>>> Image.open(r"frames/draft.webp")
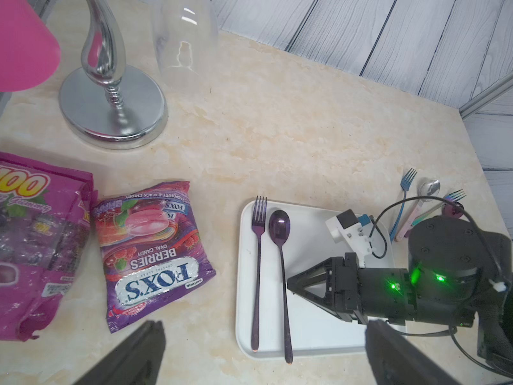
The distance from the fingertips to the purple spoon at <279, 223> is 260 mm.
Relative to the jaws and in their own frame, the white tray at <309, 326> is 80 mm right, 218 mm down and 151 mm forward.
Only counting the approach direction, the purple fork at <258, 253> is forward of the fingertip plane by 205 mm.
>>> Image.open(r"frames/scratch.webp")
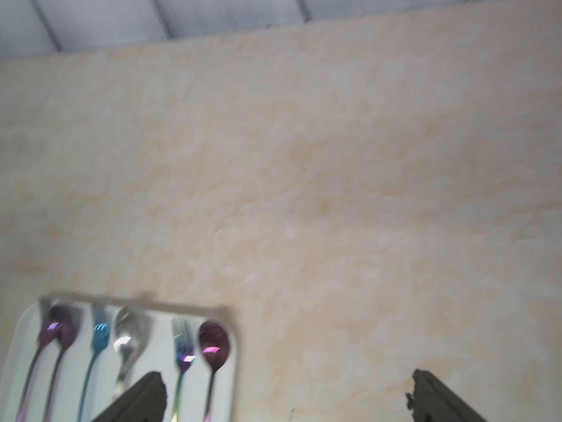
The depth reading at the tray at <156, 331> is 303 mm.
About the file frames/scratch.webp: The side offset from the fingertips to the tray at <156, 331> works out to 173 mm left.
